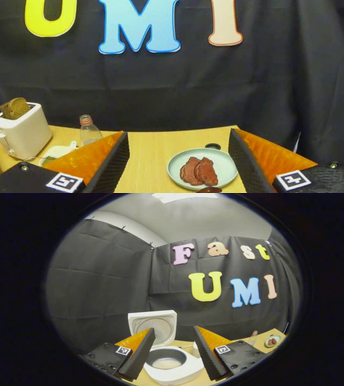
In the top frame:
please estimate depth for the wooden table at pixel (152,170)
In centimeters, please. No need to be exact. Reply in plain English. The camera is separated from the wooden table at pixel (152,170) by 57 centimeters.
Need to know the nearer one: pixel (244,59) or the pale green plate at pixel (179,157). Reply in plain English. Of the pale green plate at pixel (179,157) and pixel (244,59), the one nearer the lens is the pale green plate at pixel (179,157).
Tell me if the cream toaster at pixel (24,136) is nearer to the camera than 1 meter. yes
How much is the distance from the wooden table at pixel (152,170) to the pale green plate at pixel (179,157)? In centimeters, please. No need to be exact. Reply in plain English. A string stretched from the wooden table at pixel (152,170) to the pale green plate at pixel (179,157) would measure 10 centimeters.
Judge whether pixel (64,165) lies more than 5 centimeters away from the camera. yes
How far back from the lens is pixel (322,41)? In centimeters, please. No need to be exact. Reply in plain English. The camera sees pixel (322,41) at a depth of 63 centimeters.
